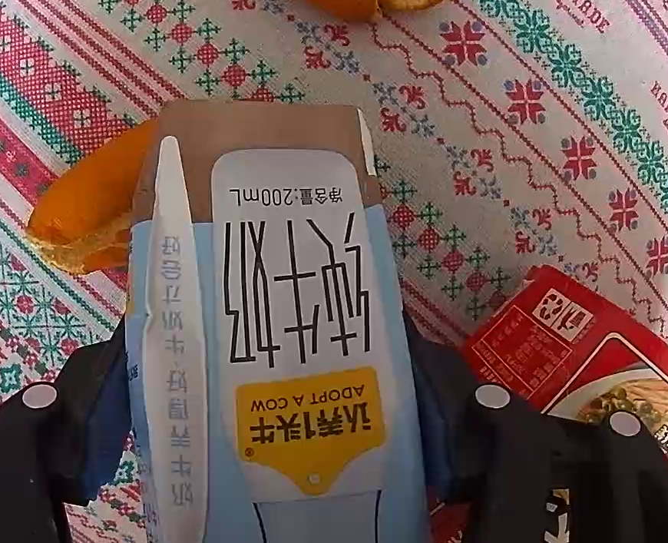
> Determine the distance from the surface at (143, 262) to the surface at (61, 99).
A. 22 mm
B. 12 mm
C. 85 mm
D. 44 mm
C
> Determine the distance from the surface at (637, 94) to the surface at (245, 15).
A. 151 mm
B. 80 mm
A
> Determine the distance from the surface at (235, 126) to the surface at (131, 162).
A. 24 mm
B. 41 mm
B
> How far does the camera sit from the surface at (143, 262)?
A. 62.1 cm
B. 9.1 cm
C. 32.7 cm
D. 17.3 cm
B
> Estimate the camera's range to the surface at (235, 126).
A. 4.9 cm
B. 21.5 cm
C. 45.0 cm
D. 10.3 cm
D
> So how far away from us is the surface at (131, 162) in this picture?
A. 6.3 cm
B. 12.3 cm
B
